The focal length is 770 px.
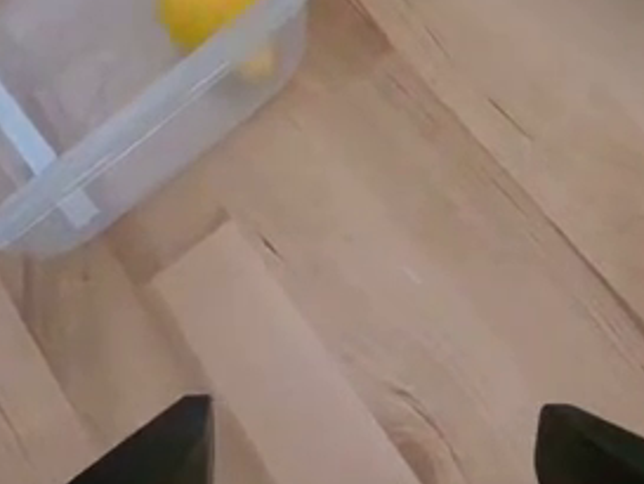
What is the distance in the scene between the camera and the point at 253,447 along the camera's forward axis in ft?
0.886

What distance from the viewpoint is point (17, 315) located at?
0.307 m

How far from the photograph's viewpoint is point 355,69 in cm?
31.7

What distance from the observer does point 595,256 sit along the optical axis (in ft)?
0.894

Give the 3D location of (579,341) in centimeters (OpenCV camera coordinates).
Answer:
(8.7, 3.4, 26.3)

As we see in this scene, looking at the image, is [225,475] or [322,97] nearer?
[225,475]

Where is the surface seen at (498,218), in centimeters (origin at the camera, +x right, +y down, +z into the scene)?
(6.4, -0.8, 28.4)

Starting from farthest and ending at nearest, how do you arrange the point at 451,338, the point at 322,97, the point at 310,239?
the point at 322,97
the point at 310,239
the point at 451,338

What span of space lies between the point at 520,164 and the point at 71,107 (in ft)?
0.621

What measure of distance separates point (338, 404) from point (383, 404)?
16 mm

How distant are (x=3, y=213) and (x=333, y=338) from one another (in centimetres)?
12.0

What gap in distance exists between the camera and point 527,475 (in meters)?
0.250

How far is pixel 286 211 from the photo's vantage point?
30.0cm

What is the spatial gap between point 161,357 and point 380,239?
94 mm

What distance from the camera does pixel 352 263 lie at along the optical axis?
0.288 m

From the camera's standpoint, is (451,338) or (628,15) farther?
(628,15)

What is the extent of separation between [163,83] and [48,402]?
0.435 ft

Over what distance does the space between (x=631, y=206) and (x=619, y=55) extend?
0.061 meters

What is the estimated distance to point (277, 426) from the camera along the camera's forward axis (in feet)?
0.891

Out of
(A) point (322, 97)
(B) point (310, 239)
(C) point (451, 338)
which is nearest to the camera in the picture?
(C) point (451, 338)

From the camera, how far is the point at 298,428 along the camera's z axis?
0.270m

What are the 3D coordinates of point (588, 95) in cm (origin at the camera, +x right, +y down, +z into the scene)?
(9.9, -5.4, 29.5)
